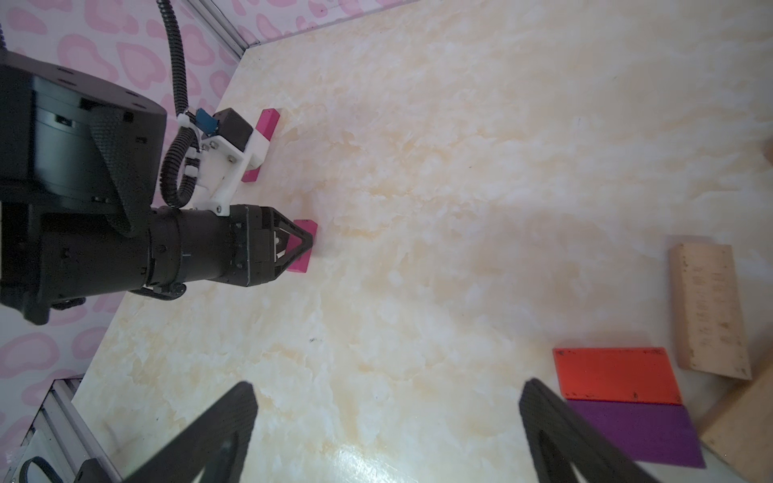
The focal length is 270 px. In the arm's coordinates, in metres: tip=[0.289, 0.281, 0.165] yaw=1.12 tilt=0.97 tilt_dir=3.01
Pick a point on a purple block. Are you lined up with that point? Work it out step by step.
Purple block: at (635, 435)
Spot straight below the gripper: (464, 386)
Error right in the picture ≈ 0.102 m
Error up in the picture ≈ -0.023 m
Picture right, in the arm's axes = (cos(yaw), sin(yaw)) = (cos(1.12), sin(1.12)) = (0.436, 0.900)
Picture up, in the arm's axes = (-sin(yaw), cos(yaw)) = (-0.900, 0.436)
Move = error right × picture right + error up × picture up = 0.102 × (0.436, 0.900) + (-0.023) × (-0.900, 0.436) = (0.065, 0.082) m
New position = tip + move = (0.289, 0.281) + (0.065, 0.082) = (0.354, 0.363) m
Length of the move = √(0.065² + 0.082²) = 0.105 m
Lined up (within 0.02 m)? 0.105 ≥ 0.02, so no
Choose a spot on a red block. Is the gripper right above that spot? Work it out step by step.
Red block: at (615, 374)
Spot straight below the gripper: (464, 386)
Error right in the picture ≈ 0.100 m
Error up in the picture ≈ 0.009 m
Picture right, in the arm's axes = (cos(yaw), sin(yaw)) = (cos(1.12), sin(1.12)) = (0.436, 0.900)
Picture up, in the arm's axes = (-sin(yaw), cos(yaw)) = (-0.900, 0.436)
Move = error right × picture right + error up × picture up = 0.100 × (0.436, 0.900) + 0.009 × (-0.900, 0.436) = (0.036, 0.094) m
New position = tip + move = (0.289, 0.281) + (0.036, 0.094) = (0.325, 0.375) m
Length of the move = √(0.036² + 0.094²) = 0.101 m
Lined up (within 0.02 m)? 0.101 ≥ 0.02, so no
